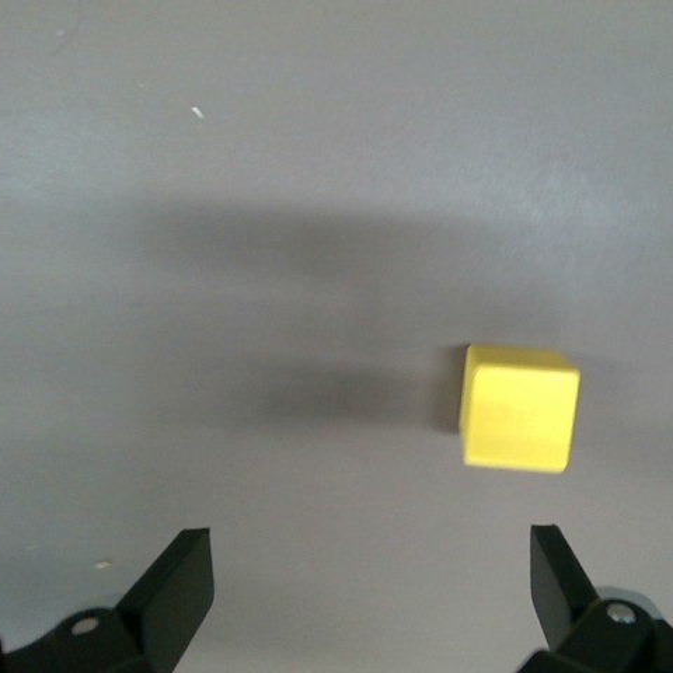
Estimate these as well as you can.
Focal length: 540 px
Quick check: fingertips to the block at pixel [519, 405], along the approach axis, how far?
The block at pixel [519, 405] is 86 mm ahead.
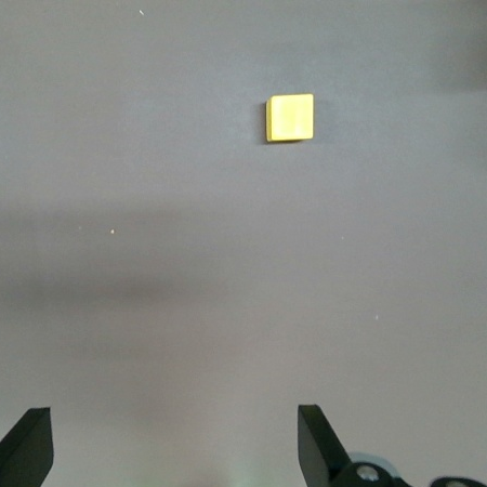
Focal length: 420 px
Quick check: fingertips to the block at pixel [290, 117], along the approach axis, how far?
The block at pixel [290, 117] is 349 mm ahead.
